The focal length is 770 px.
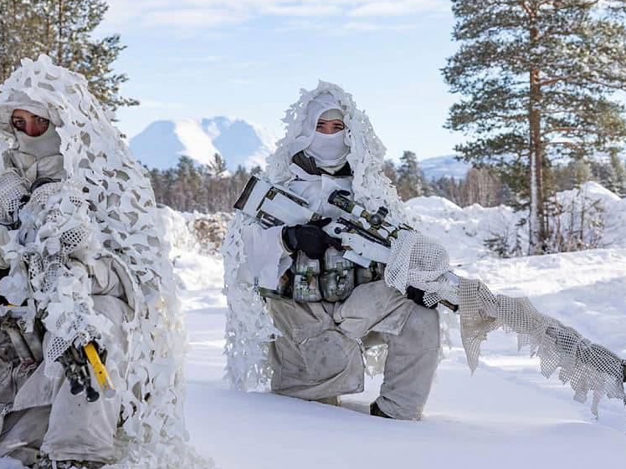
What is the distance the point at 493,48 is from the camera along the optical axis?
20.1 meters

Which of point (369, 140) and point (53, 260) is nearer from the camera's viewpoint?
point (53, 260)

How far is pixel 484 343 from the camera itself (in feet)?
26.6

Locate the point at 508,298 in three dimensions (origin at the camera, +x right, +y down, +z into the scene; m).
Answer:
(1.06, 0.35, 4.31)

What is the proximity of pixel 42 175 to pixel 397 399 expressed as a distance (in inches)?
94.5

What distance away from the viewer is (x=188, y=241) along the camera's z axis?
21308 millimetres

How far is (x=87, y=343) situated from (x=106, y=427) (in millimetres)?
346

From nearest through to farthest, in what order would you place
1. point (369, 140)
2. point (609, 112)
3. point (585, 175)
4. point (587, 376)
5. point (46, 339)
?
1. point (46, 339)
2. point (587, 376)
3. point (369, 140)
4. point (609, 112)
5. point (585, 175)

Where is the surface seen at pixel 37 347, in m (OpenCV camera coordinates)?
(-1.11, 0.46, 3.04)

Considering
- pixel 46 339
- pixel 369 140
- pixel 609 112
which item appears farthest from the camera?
pixel 609 112

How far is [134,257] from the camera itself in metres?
3.14

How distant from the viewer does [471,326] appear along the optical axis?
14.1 feet

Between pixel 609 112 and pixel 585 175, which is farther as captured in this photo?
pixel 585 175

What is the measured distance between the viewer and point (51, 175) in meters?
3.16

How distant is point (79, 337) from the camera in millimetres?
2704

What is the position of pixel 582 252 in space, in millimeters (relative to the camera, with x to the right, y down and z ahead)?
(5647, 365, 16689)

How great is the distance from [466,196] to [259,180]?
57.8m

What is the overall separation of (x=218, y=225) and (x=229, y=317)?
1929 cm

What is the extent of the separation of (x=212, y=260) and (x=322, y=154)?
1373 centimetres

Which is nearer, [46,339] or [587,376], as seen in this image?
[46,339]

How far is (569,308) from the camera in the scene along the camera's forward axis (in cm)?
1020

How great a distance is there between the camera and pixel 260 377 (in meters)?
4.93

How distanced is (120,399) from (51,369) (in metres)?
0.33
